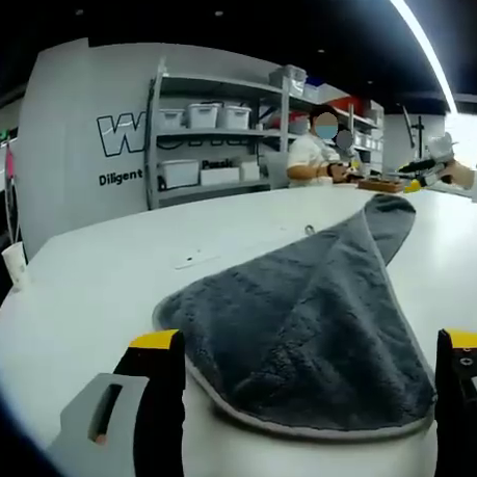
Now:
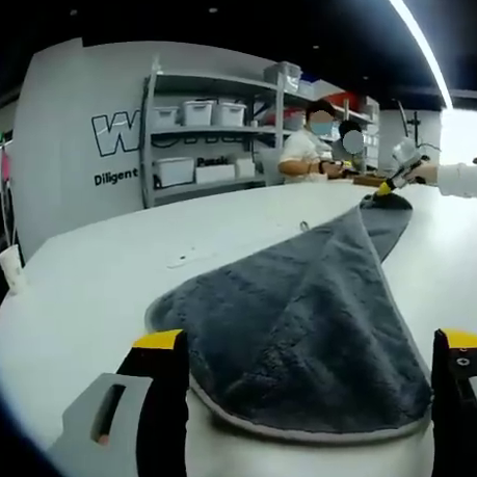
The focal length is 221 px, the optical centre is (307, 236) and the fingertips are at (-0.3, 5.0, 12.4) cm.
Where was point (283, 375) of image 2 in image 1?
[290, 375]
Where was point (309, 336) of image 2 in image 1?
[316, 336]
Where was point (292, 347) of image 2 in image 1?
[300, 347]
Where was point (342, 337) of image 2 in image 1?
[348, 338]
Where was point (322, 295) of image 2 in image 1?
[328, 297]
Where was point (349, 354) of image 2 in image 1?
[355, 355]
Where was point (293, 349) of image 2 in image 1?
[300, 349]
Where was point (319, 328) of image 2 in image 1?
[325, 330]
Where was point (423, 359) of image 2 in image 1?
[426, 360]
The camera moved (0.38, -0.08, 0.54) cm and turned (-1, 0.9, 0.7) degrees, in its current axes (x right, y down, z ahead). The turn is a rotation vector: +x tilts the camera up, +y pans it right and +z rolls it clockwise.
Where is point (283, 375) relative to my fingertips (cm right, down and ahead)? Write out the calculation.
Match in image 1: (290, 375)
Lens distortion: too large to triangulate
Estimated depth ≈ 13.0 cm
Right of the camera ≈ -1.7 cm
Down from the camera ≈ 9.6 cm
From the fingertips = (right, down, depth) - fingertips = (-1.7, 9.6, 13.0) - (-0.3, 5.0, 12.4) = (-1.4, 4.6, 0.6) cm
Between the fingers? no
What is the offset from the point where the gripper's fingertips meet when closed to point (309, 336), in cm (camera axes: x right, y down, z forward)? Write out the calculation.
Match in image 1: (316, 336)
Lens distortion: small
With the camera's turn undone = (316, 336) rotated by (1, -0.9, -0.7) degrees = (314, 331)
Disparity in x = 314 - 309 = 5 px, too small to triangulate
Estimated depth ≈ 16.7 cm
Right of the camera ≈ 0.1 cm
Down from the camera ≈ 8.1 cm
From the fingertips = (right, down, depth) - fingertips = (0.1, 8.1, 16.7) - (-0.3, 5.0, 12.4) = (0.4, 3.1, 4.3) cm
Between the fingers? no
